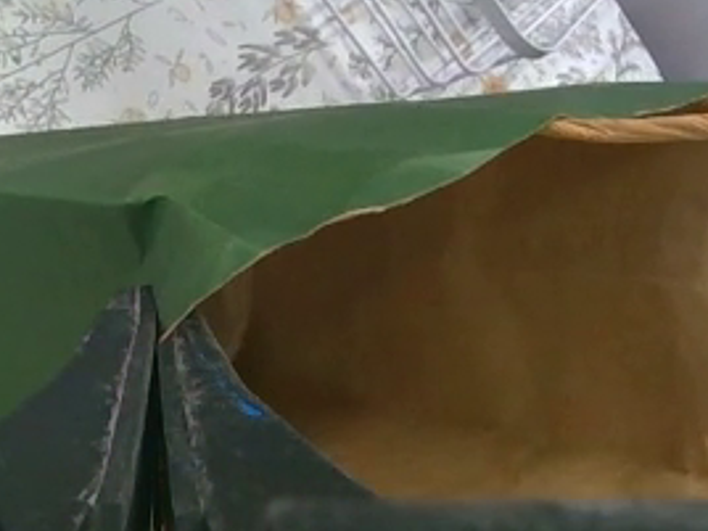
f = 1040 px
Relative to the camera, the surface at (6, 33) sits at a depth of 45.4 centimeters.
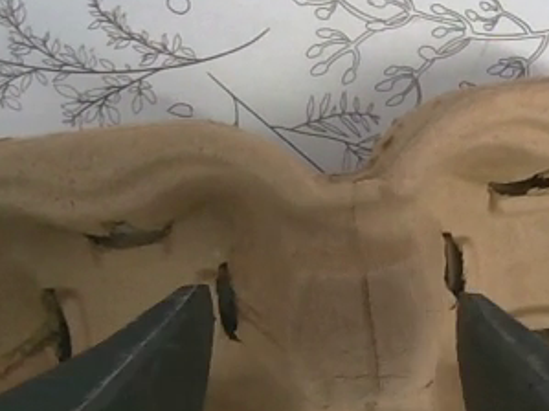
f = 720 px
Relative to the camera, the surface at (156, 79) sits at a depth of 21.5 centimeters.
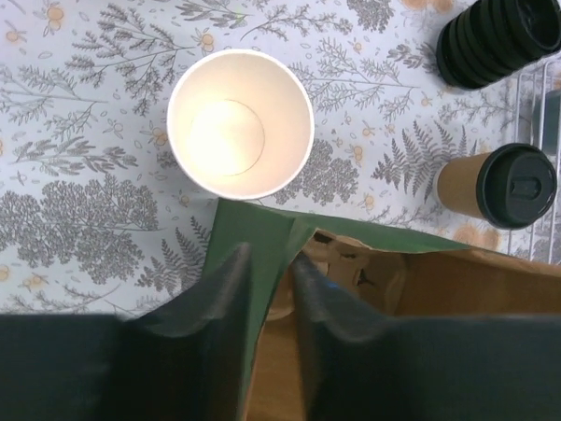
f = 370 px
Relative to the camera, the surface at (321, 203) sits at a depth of 41.9 centimeters.
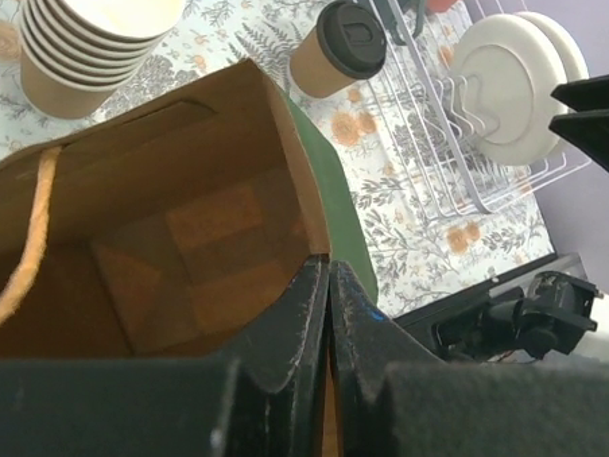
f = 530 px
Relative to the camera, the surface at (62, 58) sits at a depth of 35.6 centimeters.
